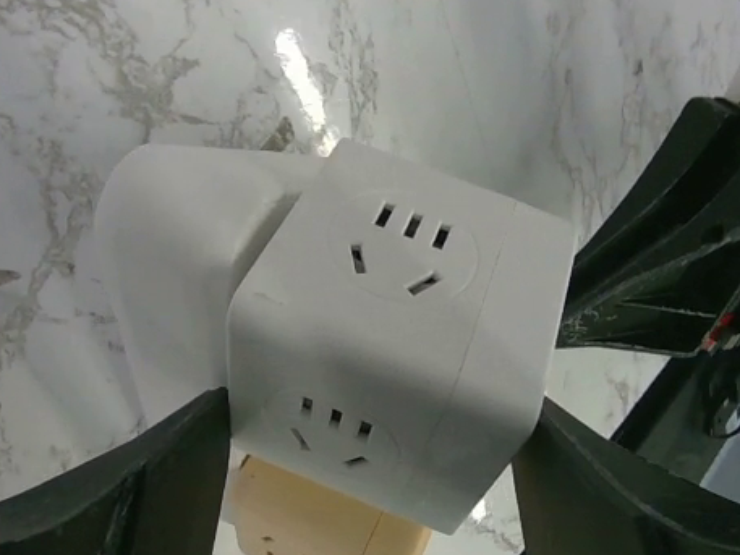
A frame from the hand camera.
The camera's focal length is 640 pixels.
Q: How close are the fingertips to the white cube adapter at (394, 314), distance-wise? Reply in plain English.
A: I'd put it at 3.5 centimeters.
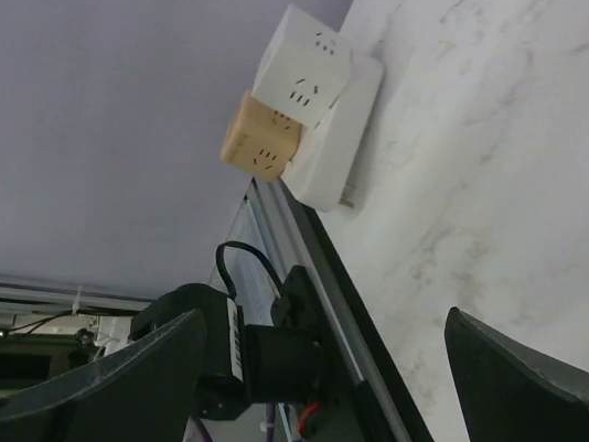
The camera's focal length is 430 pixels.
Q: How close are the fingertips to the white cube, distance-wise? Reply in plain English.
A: I'd put it at 24.7 centimeters.
